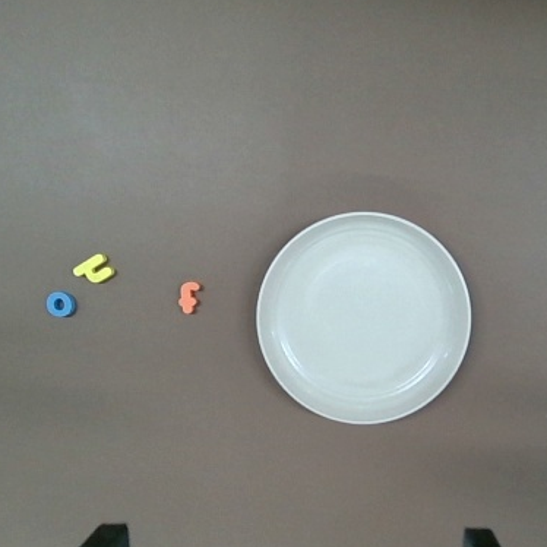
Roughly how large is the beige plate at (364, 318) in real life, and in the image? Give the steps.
Physical size ~ 19.9 cm
Opposite edges: (256, 318), (471, 318)
Size in the image = 471 - 256 = 215 px
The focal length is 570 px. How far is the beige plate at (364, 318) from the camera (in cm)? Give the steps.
Depth = focal length * physical size / size in the image = 570 * 19.9 / 215 = 52.8 cm
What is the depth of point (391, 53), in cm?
50.7
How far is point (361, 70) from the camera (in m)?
0.51
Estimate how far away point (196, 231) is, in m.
0.54
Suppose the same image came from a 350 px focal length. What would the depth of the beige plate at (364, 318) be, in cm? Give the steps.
Depth = focal length * physical size / size in the image = 350 * 19.9 / 215 = 32.4 cm
